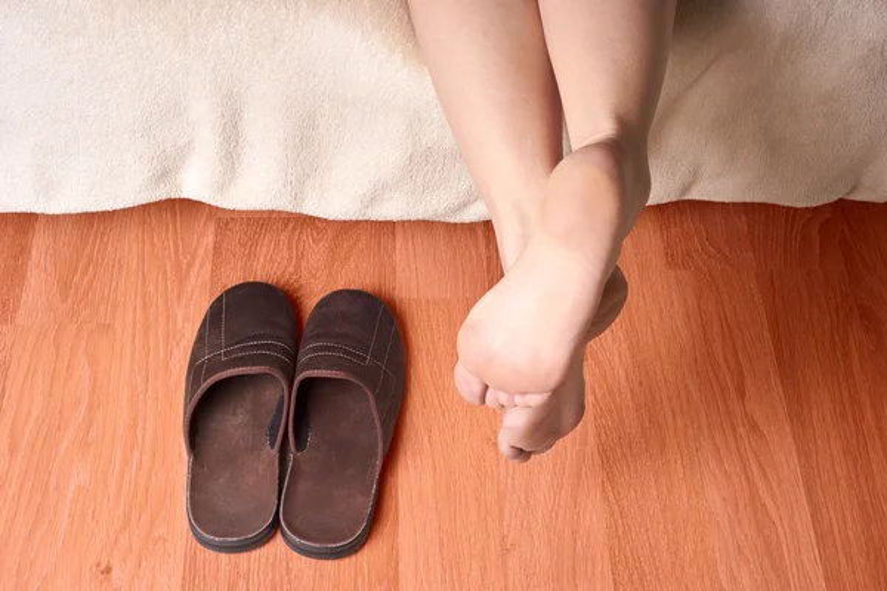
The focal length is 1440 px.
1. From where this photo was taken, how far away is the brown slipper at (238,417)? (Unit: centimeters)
Measured from the camera, the brown slipper at (238,417) is 146.0 centimeters away.
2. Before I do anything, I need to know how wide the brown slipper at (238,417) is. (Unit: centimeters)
The width across the brown slipper at (238,417) works out to 9.6 centimeters.
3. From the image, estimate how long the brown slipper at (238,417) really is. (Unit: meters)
Measured end to end, the brown slipper at (238,417) is approximately 0.270 meters.
